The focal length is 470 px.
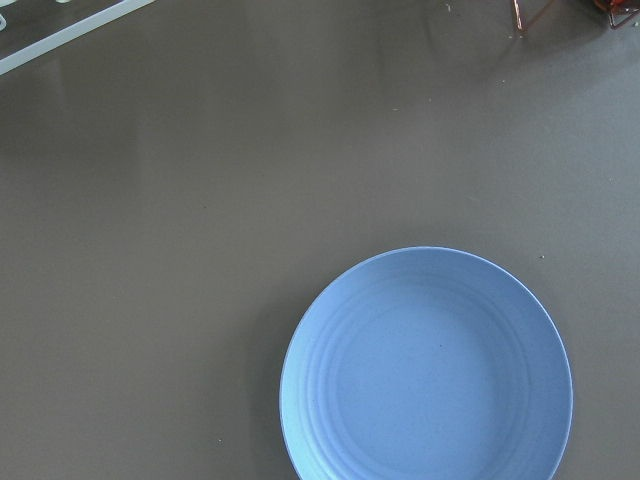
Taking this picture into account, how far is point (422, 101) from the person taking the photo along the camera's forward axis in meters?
0.393

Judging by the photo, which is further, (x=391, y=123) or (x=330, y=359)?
(x=391, y=123)

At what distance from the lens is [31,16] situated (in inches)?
14.51

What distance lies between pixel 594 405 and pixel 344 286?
0.234 m

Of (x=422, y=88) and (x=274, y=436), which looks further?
(x=422, y=88)

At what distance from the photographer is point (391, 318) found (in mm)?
372

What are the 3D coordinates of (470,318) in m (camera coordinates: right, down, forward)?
(0.121, 0.061, 0.375)

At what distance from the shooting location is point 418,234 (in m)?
0.384

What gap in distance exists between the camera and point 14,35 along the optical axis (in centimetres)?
36.6

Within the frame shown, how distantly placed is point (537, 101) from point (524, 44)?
0.052 metres

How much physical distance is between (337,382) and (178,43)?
11.91 inches

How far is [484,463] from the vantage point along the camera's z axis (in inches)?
14.44

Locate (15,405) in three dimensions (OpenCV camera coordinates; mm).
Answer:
(-229, 122, 347)

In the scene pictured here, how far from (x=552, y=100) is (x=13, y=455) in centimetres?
51.7

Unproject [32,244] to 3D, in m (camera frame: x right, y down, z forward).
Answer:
(-0.222, 0.001, 0.358)

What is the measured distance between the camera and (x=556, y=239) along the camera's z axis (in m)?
0.392

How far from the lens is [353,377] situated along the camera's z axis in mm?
367

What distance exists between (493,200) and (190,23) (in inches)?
11.47

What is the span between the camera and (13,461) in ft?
1.126

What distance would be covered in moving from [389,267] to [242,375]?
0.142 m
